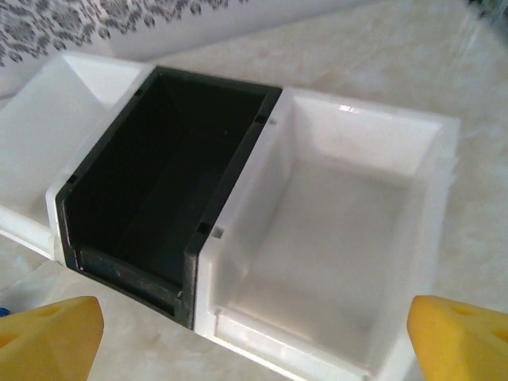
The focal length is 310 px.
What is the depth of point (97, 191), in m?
0.240
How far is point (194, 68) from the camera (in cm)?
38.7
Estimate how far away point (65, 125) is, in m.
0.331
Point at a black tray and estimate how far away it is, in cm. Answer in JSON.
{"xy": [159, 191], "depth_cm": 29.9}
